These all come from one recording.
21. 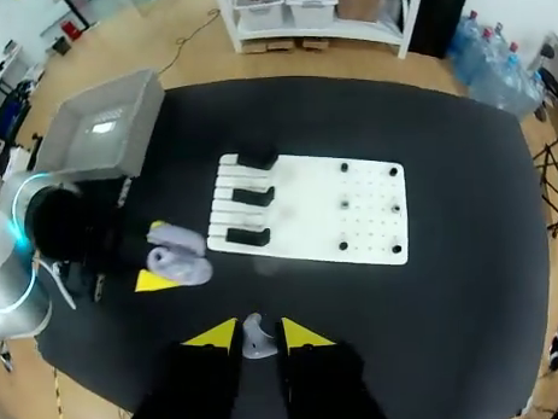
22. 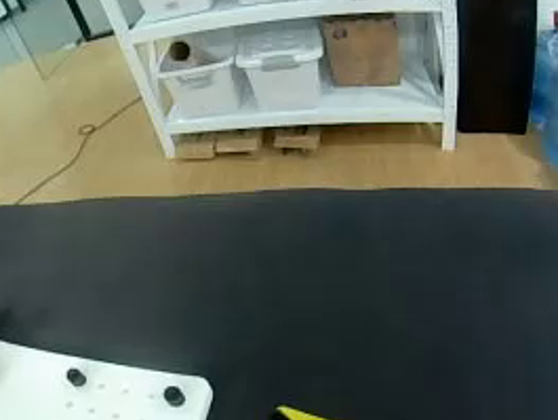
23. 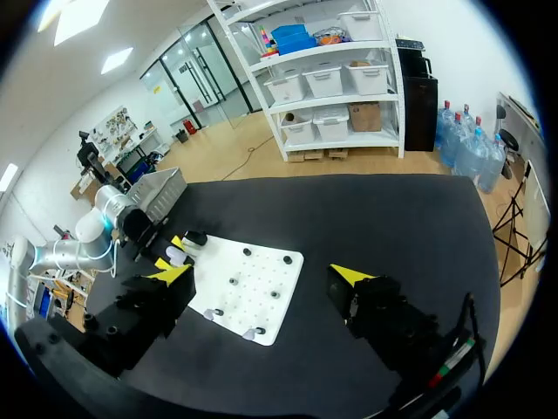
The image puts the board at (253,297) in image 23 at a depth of 26.4 centimeters.
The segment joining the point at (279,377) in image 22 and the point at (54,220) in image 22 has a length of 31.0 centimeters.
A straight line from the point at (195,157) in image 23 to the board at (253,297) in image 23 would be 305.2 centimeters long.
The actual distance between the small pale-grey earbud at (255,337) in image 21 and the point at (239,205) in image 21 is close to 29.4 centimeters.
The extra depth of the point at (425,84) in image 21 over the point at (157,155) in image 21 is 87.8 centimeters.
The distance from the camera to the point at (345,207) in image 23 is 32.1 centimeters.
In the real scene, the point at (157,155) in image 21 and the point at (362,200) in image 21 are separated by 37.5 centimeters, point to point.
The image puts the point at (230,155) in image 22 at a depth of 179.9 centimeters.
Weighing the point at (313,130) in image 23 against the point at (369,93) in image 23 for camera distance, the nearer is the point at (369,93) in image 23.
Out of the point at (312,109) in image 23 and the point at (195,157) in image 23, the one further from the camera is the point at (195,157) in image 23.
